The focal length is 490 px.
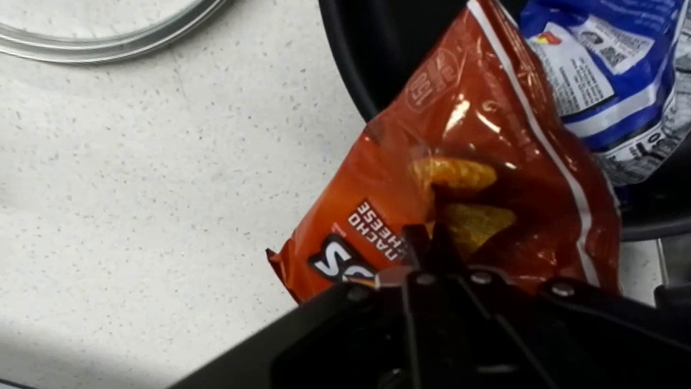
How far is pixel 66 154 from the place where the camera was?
0.321 m

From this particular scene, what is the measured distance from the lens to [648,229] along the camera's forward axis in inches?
9.93

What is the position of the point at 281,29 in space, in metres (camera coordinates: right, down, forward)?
(-0.035, -0.091, 0.273)

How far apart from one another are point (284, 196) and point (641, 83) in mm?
206

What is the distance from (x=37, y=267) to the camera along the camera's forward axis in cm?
37.1

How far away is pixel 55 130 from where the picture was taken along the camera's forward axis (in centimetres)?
31.3

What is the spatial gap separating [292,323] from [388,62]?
183 mm

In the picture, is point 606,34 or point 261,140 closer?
point 606,34

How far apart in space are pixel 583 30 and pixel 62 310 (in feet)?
1.347

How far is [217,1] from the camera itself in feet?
0.863

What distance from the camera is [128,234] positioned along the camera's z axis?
350 millimetres

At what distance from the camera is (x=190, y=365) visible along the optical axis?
16.36 inches

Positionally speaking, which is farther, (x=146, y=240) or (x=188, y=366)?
(x=188, y=366)

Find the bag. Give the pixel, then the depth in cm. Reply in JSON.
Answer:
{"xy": [506, 137], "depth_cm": 15.3}

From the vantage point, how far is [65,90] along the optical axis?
0.299 m

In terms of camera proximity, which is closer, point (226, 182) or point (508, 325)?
point (508, 325)

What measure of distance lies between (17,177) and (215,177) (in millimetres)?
139

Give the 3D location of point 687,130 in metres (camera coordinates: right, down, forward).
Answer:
(0.156, -0.029, 0.229)
